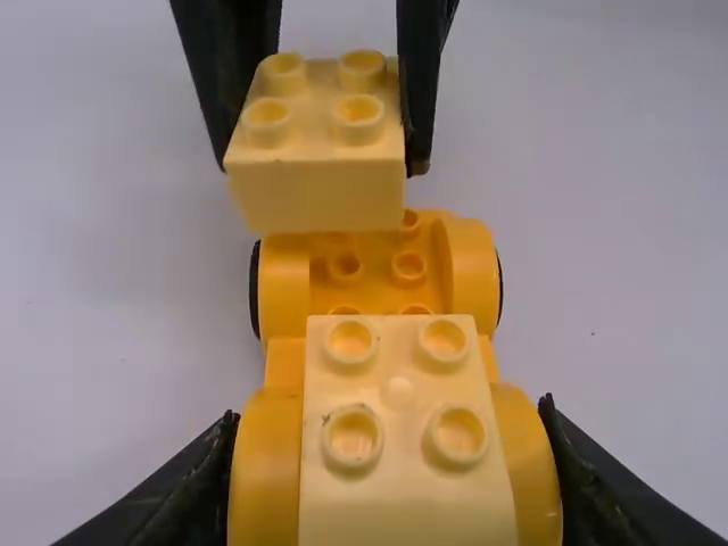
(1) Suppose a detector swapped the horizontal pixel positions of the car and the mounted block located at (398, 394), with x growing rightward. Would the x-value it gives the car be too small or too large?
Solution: too large
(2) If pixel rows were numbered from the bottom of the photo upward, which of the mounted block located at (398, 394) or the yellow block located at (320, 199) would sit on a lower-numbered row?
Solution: the mounted block
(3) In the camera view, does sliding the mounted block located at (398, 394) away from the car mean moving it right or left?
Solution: right
